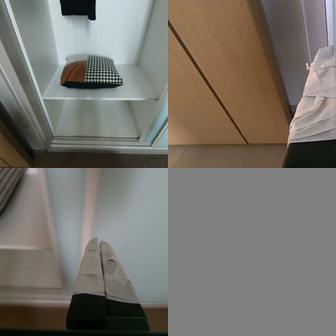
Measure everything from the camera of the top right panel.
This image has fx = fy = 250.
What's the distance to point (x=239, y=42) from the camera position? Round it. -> Approximately 49 cm.
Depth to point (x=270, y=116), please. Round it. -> Approximately 71 cm.
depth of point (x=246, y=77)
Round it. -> Approximately 58 cm.
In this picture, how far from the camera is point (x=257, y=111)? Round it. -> Approximately 70 cm.
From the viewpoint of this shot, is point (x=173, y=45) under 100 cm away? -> Yes.
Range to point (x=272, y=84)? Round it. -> Approximately 59 cm.
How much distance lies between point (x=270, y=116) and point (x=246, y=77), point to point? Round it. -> Approximately 18 cm.
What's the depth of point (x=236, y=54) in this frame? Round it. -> Approximately 52 cm.
